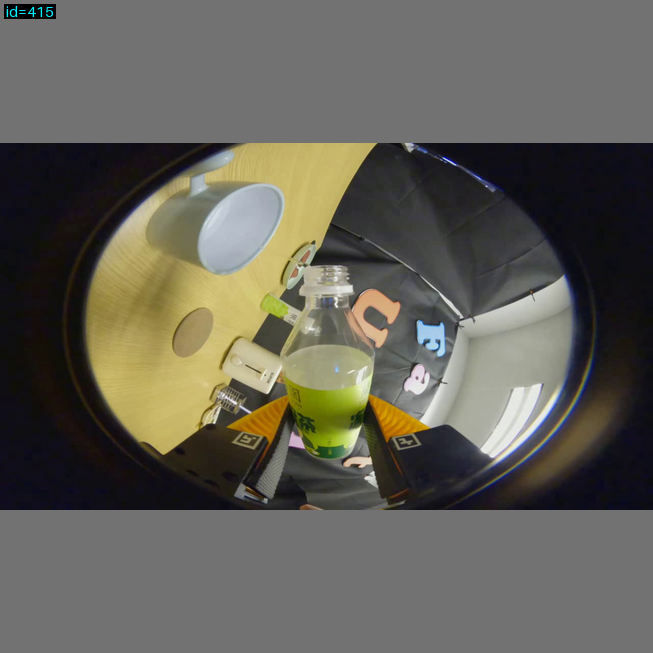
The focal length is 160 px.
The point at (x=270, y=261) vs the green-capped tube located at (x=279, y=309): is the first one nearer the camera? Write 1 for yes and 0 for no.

1

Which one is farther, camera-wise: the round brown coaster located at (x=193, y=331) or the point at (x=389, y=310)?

The point at (x=389, y=310).

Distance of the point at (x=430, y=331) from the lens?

Roughly 1.046 m.

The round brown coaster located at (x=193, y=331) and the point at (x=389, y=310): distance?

Roughly 0.932 m.

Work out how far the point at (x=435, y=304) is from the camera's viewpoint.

Roughly 1.082 m.

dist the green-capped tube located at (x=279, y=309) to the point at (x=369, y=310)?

Roughly 0.544 m.

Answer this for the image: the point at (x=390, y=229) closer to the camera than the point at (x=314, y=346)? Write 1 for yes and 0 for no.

0

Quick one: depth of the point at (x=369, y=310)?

Roughly 0.879 m.

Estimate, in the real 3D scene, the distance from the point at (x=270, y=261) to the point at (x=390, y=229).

Roughly 0.785 m.

